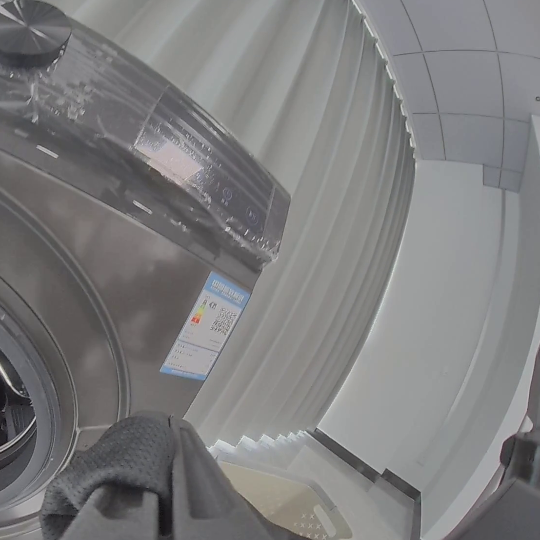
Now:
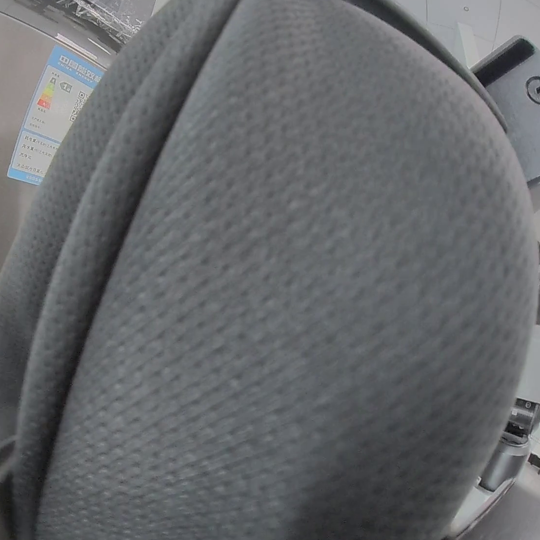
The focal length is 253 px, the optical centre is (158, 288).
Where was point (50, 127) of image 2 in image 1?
[195, 336]
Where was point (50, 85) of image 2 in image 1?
[202, 305]
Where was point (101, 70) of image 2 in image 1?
[243, 290]
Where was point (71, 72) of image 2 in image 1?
[218, 293]
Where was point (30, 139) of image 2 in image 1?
[180, 345]
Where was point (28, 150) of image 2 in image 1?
[177, 353]
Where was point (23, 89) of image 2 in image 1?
[183, 310]
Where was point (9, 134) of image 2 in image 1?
[167, 343]
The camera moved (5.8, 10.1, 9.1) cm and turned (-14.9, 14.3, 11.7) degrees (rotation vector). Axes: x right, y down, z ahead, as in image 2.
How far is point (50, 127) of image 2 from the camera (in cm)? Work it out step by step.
Match in image 1: (195, 336)
Lens distortion: too large to triangulate
Depth ≈ 16.2 cm
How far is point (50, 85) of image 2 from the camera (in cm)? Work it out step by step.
Match in image 1: (202, 305)
Lens distortion: too large to triangulate
Depth ≈ 14.7 cm
